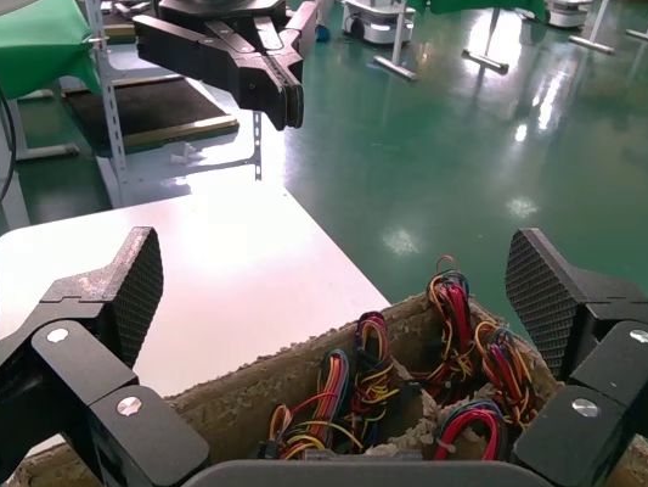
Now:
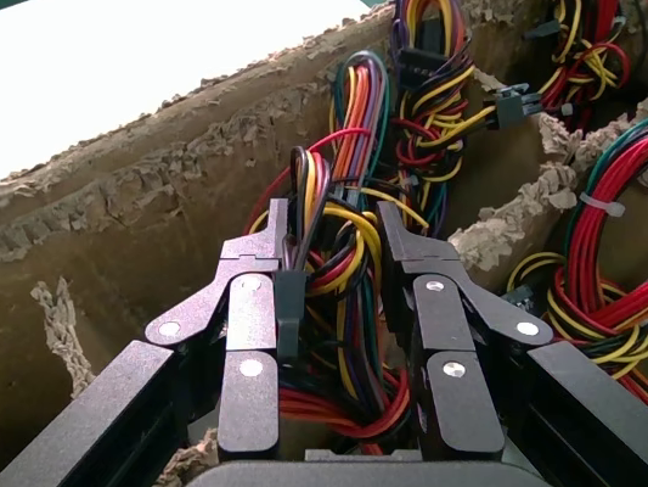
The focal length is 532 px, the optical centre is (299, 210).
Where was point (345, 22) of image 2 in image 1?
[331, 330]
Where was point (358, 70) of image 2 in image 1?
[335, 359]
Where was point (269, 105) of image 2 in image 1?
[289, 371]
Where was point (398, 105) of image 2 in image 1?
[353, 378]
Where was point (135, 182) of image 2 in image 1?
[219, 406]
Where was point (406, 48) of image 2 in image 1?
[361, 349]
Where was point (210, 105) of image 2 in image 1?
[261, 371]
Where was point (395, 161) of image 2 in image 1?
[350, 407]
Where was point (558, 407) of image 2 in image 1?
on the gripper
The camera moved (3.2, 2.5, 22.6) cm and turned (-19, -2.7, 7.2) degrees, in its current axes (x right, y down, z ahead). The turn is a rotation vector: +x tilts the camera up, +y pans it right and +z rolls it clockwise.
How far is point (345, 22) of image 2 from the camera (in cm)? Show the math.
Same point in image 1: (331, 330)
Lens distortion: small
With the camera's turn undone = (331, 330) rotated by (19, 2.7, -7.2) degrees = (359, 145)
Parallax in y = 145 - 22 = 123 px
Pixels from centre = 145 - 210 = -65 px
Depth = (focal length × move down - pixels from centre × move ahead) / parallax = (532 × 2.5 - (-65) × 22.6) / 123 = (1330 - (-1469)) / 123 = 2799 / 123 = 22.8 cm
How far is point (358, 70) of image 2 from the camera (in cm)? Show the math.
Same point in image 1: (335, 359)
Lens distortion: small
With the camera's turn undone = (335, 359) rotated by (19, 2.7, -7.2) degrees = (366, 172)
Parallax in y = 172 - 70 = 102 px
Pixels from centre = 172 - 210 = -38 px
Depth = (focal length × move down - pixels from centre × move ahead) / parallax = (532 × 2.5 - (-38) × 22.6) / 102 = (1330 - (-858.8)) / 102 = 2188.8 / 102 = 21.5 cm
